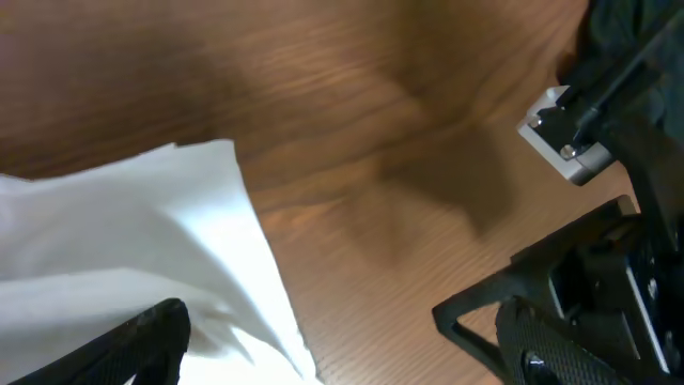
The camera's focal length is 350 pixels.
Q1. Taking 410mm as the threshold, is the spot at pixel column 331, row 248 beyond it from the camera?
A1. No

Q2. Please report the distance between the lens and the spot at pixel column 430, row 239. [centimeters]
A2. About 26.2cm

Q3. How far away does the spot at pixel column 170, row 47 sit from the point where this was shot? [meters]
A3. About 0.212m

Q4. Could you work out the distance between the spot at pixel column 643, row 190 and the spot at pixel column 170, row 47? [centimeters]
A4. About 25.0cm

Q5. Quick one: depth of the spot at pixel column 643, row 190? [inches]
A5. About 5.0in

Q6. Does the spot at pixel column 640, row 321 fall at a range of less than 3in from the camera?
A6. No

